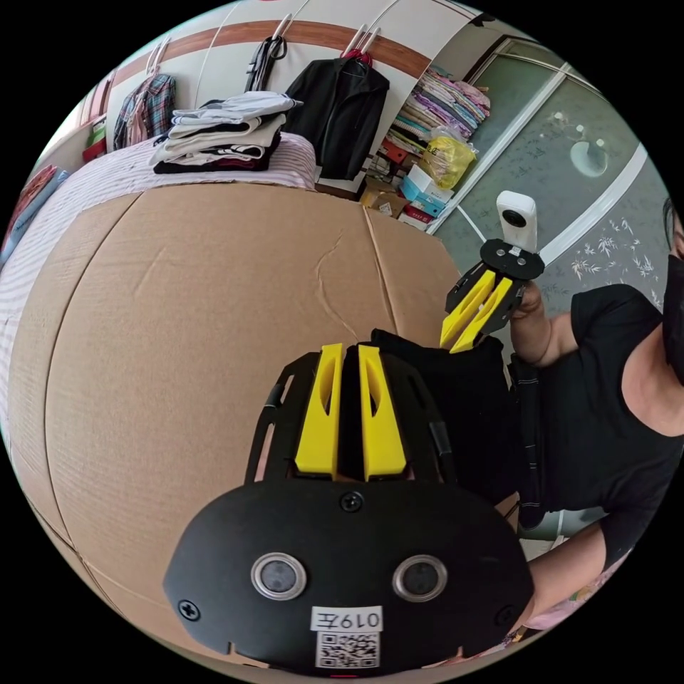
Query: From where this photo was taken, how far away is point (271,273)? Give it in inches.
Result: Approximately 9.1 inches
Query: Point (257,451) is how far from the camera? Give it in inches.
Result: Approximately 2.6 inches
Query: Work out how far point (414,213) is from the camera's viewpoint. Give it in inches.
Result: Approximately 59.6 inches
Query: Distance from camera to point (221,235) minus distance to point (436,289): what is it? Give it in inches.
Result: Approximately -4.5 inches
